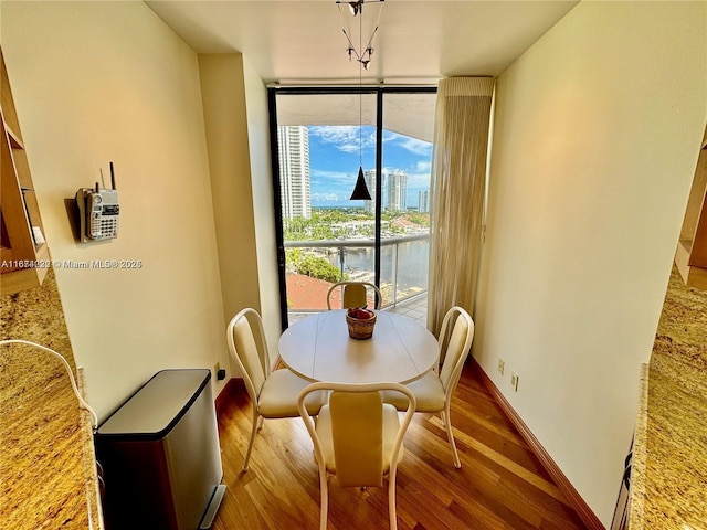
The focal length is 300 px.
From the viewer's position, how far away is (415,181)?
2902 mm

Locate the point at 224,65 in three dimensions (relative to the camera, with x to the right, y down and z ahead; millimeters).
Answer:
(-872, -1351, 2000)

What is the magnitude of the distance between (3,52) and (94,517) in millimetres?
1290

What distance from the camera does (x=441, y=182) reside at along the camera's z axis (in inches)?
102

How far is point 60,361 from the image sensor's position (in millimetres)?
854

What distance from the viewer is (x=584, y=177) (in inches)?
57.2

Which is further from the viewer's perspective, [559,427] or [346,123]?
[346,123]

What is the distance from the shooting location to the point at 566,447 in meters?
1.59

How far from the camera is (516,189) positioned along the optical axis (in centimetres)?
208

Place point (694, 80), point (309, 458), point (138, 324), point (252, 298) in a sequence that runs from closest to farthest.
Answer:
point (694, 80) < point (138, 324) < point (309, 458) < point (252, 298)

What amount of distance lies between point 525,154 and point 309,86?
1.83 m

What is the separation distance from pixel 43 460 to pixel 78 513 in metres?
0.16

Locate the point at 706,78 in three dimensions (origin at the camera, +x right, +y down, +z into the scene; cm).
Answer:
(114, -60, 95)

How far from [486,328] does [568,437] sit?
41.8 inches

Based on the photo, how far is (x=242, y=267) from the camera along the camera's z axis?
7.50ft

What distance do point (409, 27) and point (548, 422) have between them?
2426 millimetres

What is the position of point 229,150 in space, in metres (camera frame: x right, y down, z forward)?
(-0.89, -0.82, 2.11)

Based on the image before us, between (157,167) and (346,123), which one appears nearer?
(157,167)

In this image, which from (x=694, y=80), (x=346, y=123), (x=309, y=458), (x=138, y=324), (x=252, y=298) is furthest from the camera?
(x=346, y=123)

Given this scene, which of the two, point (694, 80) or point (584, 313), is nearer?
point (694, 80)

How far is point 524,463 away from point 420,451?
0.61 meters

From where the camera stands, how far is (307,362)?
1.55 m

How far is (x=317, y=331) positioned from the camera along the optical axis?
1909 millimetres
